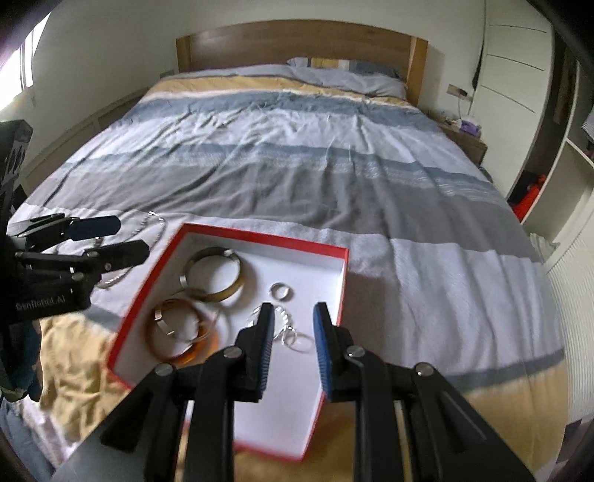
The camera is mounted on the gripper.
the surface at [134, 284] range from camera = 24 centimeters
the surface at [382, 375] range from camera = 6 centimeters
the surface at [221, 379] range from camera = 6 centimeters
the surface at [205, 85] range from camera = 101 centimeters
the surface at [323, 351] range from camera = 8 centimeters
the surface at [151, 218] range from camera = 32 centimeters
